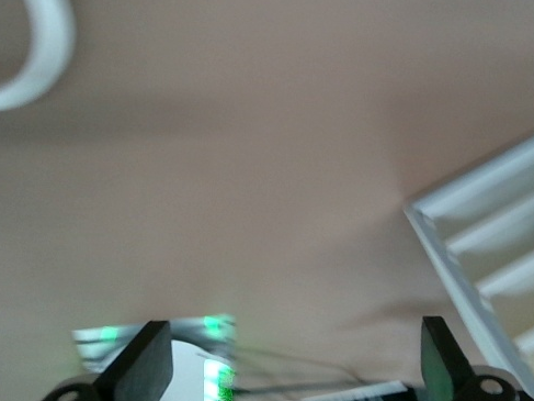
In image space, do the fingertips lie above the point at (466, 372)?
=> Yes.
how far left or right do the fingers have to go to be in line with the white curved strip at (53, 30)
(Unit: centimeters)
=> Relative to the jaws, the side-to-side position of the white curved strip at (53, 30) is 21.5 centimeters left.
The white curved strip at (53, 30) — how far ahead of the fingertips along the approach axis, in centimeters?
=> Depth-wise, along the approach, the white curved strip at (53, 30) lies in front of the fingers by 19.8 centimeters.
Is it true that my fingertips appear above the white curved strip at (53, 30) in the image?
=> No.
